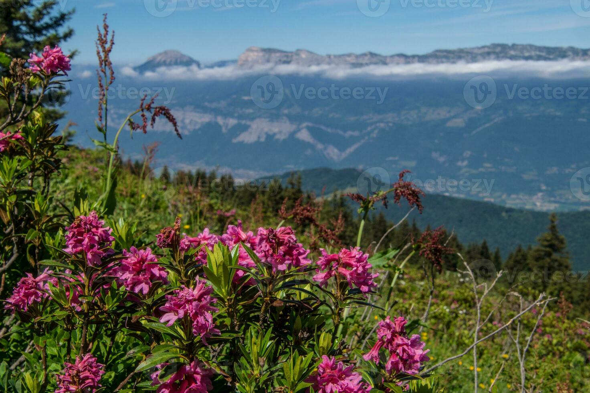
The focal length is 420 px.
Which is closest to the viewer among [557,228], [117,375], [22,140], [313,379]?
[313,379]

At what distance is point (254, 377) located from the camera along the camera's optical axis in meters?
1.48

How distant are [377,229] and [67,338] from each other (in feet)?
214

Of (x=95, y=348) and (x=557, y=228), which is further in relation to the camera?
(x=557, y=228)

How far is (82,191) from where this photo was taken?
2799 mm

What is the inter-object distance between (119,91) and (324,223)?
52.7ft

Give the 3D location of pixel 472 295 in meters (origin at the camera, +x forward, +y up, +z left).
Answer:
(9.40, -2.20, -3.92)

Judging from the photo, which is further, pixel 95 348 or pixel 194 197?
pixel 194 197

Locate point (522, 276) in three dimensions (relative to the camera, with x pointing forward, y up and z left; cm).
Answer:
(684, -129, -366)

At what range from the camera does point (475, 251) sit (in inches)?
3014

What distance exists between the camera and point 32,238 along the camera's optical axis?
2.34m

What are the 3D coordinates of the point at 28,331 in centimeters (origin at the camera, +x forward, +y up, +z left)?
(294, -93, 184)

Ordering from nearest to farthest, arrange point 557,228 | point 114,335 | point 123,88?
point 114,335 < point 123,88 < point 557,228

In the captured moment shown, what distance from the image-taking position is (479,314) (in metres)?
2.82

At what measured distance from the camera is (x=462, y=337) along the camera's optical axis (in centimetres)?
683

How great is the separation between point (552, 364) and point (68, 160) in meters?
9.89

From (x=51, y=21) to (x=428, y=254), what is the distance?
33.0 m

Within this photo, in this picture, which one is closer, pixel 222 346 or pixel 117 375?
pixel 222 346

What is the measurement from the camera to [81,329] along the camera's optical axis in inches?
98.0

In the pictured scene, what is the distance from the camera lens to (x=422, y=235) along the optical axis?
128 inches

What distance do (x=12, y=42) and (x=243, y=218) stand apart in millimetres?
23679

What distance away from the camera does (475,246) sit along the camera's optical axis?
79.4 meters

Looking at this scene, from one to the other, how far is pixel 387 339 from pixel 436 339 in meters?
5.92
